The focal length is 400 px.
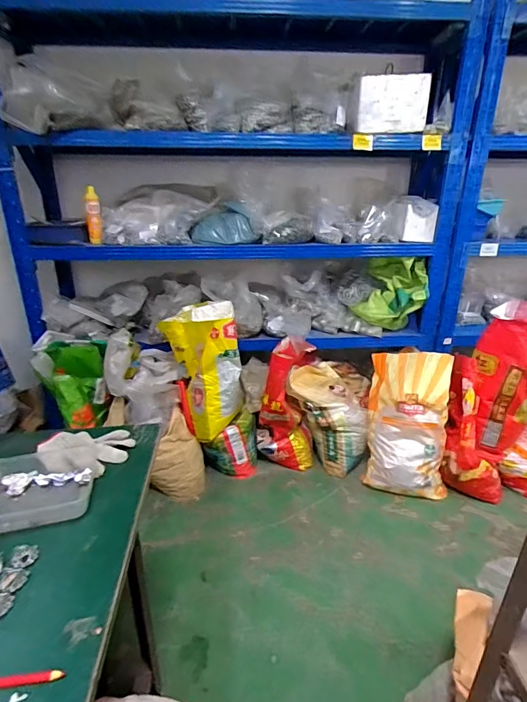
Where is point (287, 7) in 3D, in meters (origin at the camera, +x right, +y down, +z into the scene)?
(0.099, -1.395, 1.608)

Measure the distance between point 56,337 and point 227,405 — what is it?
84.2cm

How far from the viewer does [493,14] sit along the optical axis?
5.039ft

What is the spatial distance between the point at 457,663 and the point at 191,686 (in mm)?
685

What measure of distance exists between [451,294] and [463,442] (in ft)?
2.357

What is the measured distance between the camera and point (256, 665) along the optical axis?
1138mm

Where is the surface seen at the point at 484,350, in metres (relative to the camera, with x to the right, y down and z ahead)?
(0.934, -0.003, 1.676)

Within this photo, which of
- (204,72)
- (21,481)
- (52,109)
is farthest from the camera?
(204,72)

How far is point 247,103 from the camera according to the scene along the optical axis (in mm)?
1619

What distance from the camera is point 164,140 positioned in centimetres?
156.3

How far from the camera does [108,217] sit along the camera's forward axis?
1.733m

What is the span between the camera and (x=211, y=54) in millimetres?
1519

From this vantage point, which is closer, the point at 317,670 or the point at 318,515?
the point at 317,670

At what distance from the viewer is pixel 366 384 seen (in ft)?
7.243

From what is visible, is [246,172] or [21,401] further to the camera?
[21,401]

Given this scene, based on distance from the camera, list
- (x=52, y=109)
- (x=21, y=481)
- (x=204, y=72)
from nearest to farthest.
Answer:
(x=21, y=481) → (x=52, y=109) → (x=204, y=72)

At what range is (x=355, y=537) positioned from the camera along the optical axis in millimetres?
1574

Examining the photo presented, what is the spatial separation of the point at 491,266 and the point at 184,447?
1878mm

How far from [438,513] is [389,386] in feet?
1.859

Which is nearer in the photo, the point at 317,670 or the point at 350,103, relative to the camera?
the point at 317,670

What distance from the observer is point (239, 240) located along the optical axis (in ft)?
5.869

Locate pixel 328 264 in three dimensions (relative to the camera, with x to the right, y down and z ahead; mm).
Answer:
(353, -470, 2158)

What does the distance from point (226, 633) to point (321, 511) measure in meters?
0.639
